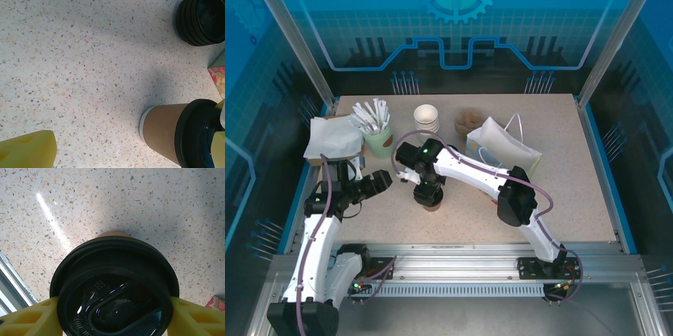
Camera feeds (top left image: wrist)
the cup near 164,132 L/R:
right
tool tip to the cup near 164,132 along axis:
4.2 inches
